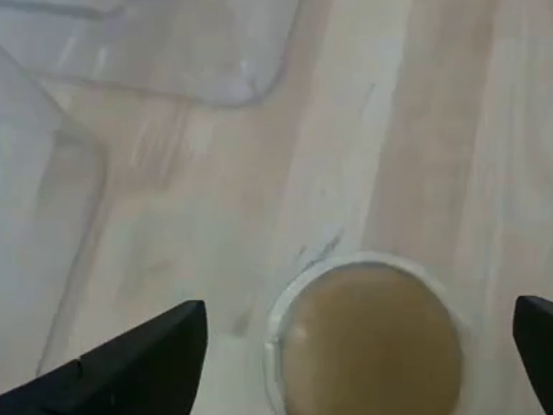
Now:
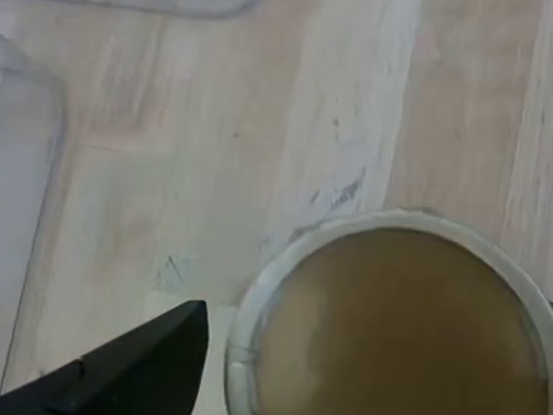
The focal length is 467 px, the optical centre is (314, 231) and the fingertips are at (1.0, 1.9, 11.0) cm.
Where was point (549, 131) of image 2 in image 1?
[487, 202]
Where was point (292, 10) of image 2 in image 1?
[292, 105]
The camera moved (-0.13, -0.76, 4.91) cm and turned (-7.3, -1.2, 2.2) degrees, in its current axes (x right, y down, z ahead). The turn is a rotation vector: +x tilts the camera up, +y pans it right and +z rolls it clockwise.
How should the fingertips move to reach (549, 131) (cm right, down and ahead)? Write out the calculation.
Same point in image 1: (487, 202)
Lens distortion: small
Corrected for the turn = (487, 202) rotated by (7.3, 1.2, -2.2) degrees = (499, 134)
Parallax in x = 499 - 549 = -50 px
Pixels from centre = 499 - 314 = 185 px
Depth = (focal length * move right - pixels from centre * move ahead) / parallax = (467 * (-0.13) - 185 * 4.91) / (-50) = (-60.71 - 908.35) / (-50) = -969.06 / (-50) = 19.4 cm
Right of the camera = (x - centre x) * depth / focal length = (549 - 314) * 19.4 / 467 = 9.8 cm
Down from the camera = (y - centre y) * depth / focal length = (131 - 231) * 19.4 / 467 = -4.2 cm
From the fingertips = (right, down, depth) - fingertips = (9.8, -4.2, 19.4) - (1.0, 1.9, 11.0) = (8.8, -6.1, 8.4) cm
Is that point where the fingertips would close? no
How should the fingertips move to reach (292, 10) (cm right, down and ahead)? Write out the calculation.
Same point in image 1: (292, 105)
Lens distortion: small
Corrected for the turn = (292, 105) rotated by (7.3, 1.2, -2.2) degrees = (295, 39)
Parallax in y = 39 - 10 = 29 px
Pixels from centre = 39 - 231 = -192 px
Depth = (focal length * move down - pixels from centre * move ahead) / parallax = (467 * (-0.76) - (-192) * 4.91) / 29 = (-354.92 - (-942.72)) / 29 = 587.8 / 29 = 20.3 cm
Right of the camera = (x - centre x) * depth / focal length = (292 - 314) * 20.3 / 467 = -1.0 cm
Down from the camera = (y - centre y) * depth / focal length = (10 - 231) * 20.3 / 467 = -9.6 cm
From the fingertips = (right, down, depth) - fingertips = (-1.0, -9.6, 20.3) - (1.0, 1.9, 11.0) = (-2.0, -11.5, 9.3) cm
Is that point where the fingertips would close? no
